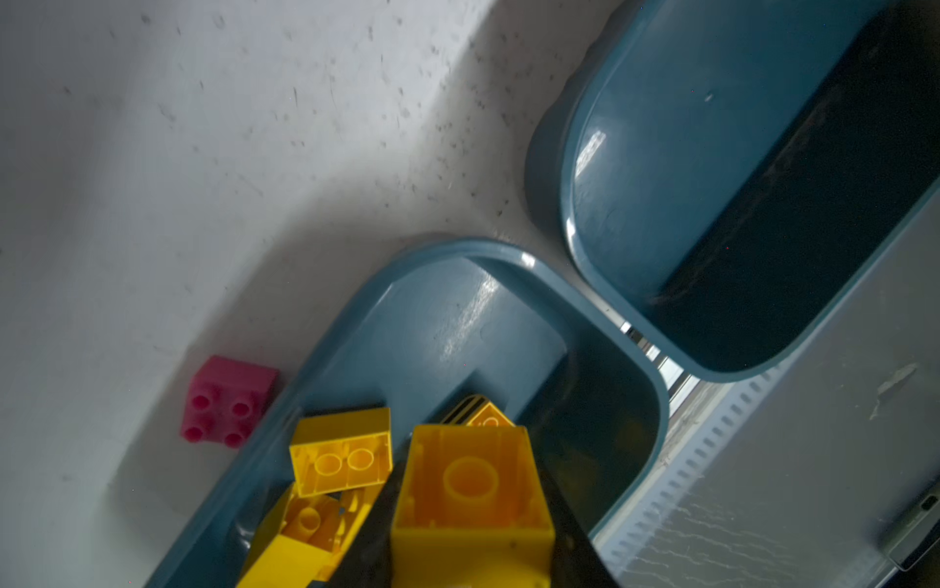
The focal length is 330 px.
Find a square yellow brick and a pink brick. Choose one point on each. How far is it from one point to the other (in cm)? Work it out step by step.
Square yellow brick: at (470, 502), depth: about 8.0 cm
Pink brick: at (225, 401), depth: about 15.4 cm
Difference in the image plane: about 11.4 cm
Depth difference = 15.4 - 8.0 = 7.4 cm
Total distance = sqrt(difference in the image plane^2 + depth difference^2) = sqrt(11.4^2 + 7.4^2) = 13.6 cm
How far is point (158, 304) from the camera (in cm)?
15.3
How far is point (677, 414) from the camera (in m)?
0.249
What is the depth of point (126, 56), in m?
0.125
